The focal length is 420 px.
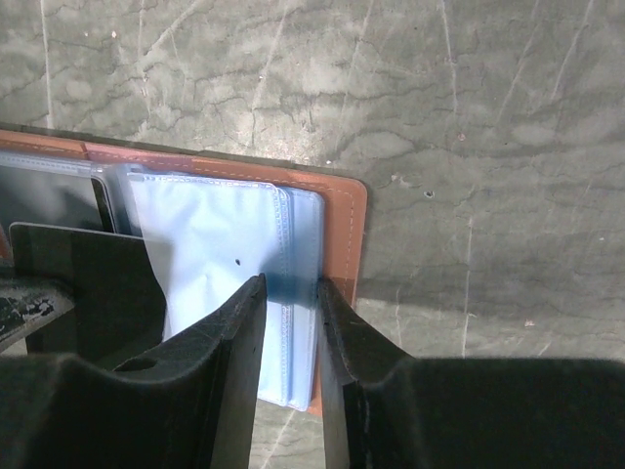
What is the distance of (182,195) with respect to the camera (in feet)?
0.47

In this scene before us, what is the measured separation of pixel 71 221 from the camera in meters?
0.16

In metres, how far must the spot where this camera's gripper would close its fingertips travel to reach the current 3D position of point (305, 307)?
0.01

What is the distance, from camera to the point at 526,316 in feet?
0.46

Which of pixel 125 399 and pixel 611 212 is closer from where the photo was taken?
pixel 125 399

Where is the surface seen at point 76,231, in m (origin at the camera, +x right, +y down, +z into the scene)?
(-0.087, -0.001, 0.154)

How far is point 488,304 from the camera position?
140 mm

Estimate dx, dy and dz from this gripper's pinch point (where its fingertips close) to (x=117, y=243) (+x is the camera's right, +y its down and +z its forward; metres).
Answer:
(-0.065, -0.015, 0.007)

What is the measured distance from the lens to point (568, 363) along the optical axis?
3.3 centimetres

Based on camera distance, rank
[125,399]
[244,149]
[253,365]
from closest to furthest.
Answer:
[125,399]
[253,365]
[244,149]

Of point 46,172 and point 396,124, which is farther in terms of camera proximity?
point 46,172

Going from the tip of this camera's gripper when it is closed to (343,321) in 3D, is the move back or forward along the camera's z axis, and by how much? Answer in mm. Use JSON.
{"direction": "back", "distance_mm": 50}

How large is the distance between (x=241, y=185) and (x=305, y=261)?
0.109 feet

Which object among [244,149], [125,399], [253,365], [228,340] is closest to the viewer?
[125,399]

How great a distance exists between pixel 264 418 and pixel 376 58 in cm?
16.9

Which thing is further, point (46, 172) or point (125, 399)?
point (46, 172)

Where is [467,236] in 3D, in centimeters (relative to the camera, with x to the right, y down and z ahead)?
(4.7, 0.1, 13.1)

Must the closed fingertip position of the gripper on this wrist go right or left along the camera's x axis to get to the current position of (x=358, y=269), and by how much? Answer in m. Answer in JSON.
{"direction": "right", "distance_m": 0.024}

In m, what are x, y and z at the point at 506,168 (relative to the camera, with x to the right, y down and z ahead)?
(0.054, -0.018, 0.118)

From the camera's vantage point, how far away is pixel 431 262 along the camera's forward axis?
0.14 meters

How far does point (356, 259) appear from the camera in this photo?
0.14 m

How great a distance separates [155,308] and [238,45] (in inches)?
4.12

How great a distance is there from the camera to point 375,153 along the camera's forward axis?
0.412 ft

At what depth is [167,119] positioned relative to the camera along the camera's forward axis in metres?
0.14

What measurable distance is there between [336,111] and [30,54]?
10.7 cm

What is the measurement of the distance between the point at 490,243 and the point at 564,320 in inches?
1.45

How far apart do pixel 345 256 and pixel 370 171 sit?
3.2 centimetres
